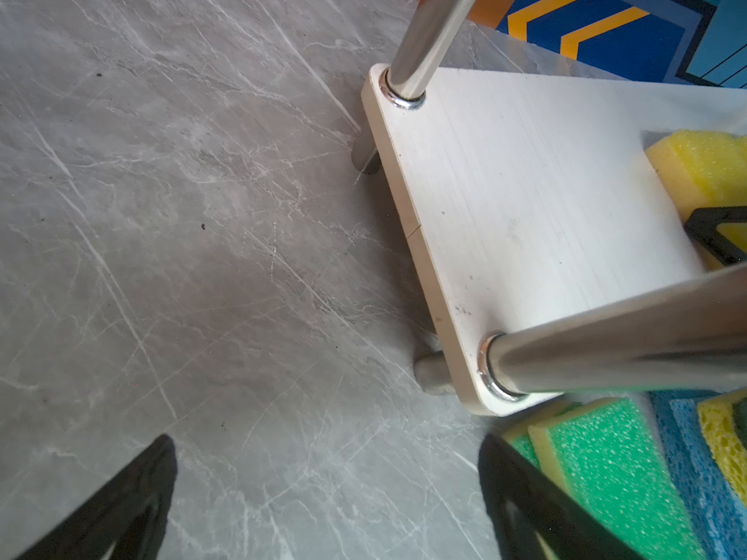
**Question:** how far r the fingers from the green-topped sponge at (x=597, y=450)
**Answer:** 6.8 in

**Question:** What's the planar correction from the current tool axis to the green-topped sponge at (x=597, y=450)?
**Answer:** 5.9 in right, then 2.8 in down

